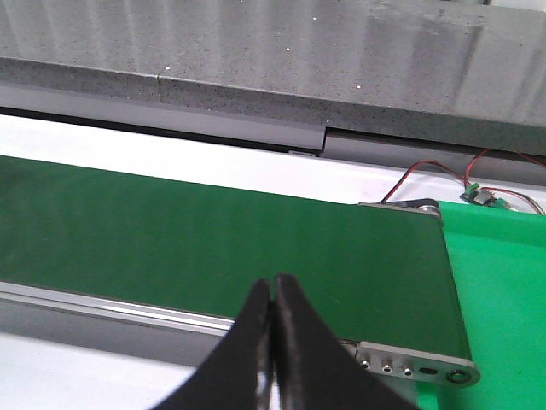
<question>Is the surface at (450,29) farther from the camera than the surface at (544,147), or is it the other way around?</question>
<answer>the surface at (450,29)</answer>
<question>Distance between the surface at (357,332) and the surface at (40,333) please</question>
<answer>25.5 cm</answer>
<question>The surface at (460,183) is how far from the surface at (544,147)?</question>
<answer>10.2 cm</answer>
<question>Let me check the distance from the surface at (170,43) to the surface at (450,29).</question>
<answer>52.5 cm</answer>
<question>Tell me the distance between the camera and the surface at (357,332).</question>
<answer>29.4 cm</answer>
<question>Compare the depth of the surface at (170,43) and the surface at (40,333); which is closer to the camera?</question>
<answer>the surface at (40,333)</answer>
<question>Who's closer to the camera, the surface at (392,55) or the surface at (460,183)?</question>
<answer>the surface at (460,183)</answer>
